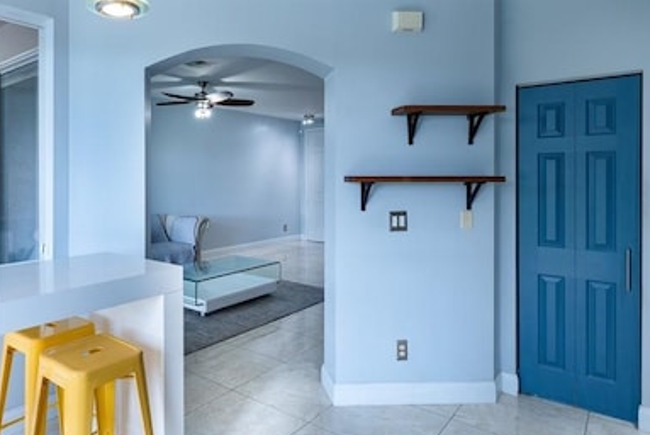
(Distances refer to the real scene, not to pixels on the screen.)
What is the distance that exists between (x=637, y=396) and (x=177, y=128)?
609 centimetres

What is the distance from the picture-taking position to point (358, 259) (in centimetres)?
281

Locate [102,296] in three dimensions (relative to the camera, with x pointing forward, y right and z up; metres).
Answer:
(1.44, -0.78, -0.27)

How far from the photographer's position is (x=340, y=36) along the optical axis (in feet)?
8.75

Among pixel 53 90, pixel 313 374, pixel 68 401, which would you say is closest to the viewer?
pixel 68 401

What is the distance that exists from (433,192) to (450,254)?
39 centimetres

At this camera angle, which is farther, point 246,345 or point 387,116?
point 246,345

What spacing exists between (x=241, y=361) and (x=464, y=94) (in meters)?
2.45

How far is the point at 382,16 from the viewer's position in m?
2.71

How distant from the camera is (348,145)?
9.01ft

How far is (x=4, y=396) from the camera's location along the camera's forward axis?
1.77 m

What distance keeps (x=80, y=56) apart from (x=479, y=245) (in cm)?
271

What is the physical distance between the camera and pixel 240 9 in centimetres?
251

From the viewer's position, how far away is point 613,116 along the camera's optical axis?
2813mm

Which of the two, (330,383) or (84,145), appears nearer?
(84,145)

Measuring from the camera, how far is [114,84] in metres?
2.38

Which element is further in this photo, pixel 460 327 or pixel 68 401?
pixel 460 327

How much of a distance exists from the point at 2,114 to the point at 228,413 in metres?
2.25

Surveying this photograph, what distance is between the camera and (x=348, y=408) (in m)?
2.86

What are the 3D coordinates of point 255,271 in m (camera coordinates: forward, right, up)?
(5.24, -0.87, -0.62)

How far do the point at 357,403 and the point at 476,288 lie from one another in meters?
1.02

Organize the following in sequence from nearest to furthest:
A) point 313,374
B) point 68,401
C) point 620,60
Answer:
point 68,401 < point 620,60 < point 313,374

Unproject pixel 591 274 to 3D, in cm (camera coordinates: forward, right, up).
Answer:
(298, 153, -31)
